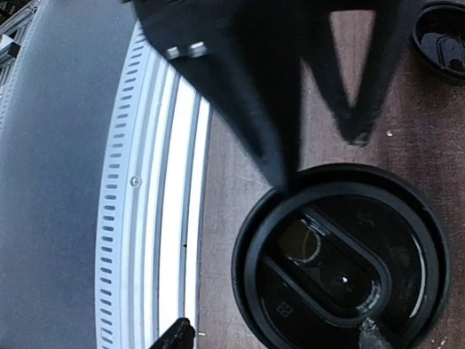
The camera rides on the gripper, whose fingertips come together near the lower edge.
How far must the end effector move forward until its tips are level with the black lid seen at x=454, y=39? about 183 mm
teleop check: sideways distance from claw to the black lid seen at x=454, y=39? right by 160 mm
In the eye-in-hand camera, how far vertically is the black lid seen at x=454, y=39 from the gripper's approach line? up by 110 mm
